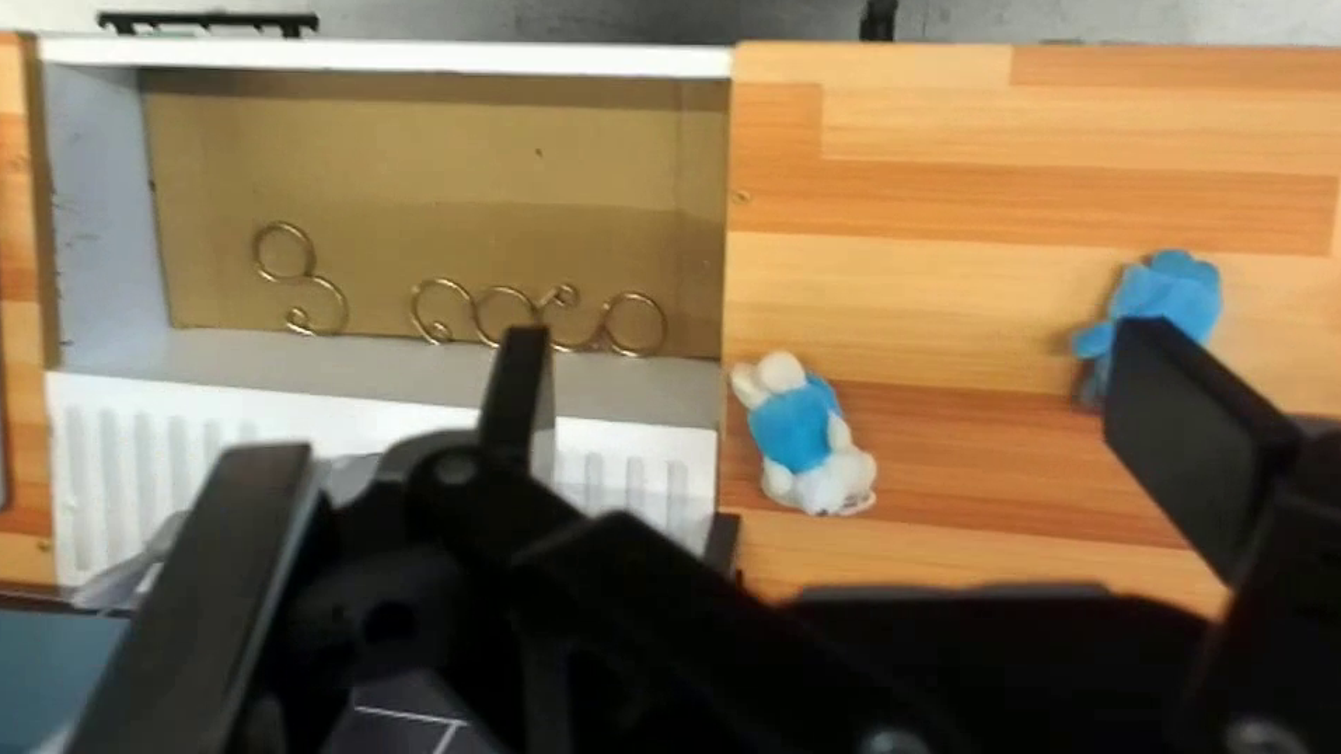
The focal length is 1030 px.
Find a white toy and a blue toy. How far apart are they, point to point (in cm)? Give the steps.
White toy: pixel (820, 471), depth ≈ 40.2 cm
Blue toy: pixel (1169, 289), depth ≈ 38.8 cm
Gap in the image plane ≈ 14.8 cm
Depth gap = 40.2 − 38.8 = 1.4 cm
Distance = √(gap in the image plane² + depth gap²) = √(14.8² + 1.4²) = 14.9 cm
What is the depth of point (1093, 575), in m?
0.42
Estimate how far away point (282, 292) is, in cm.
58.6
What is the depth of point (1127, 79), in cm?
38.8
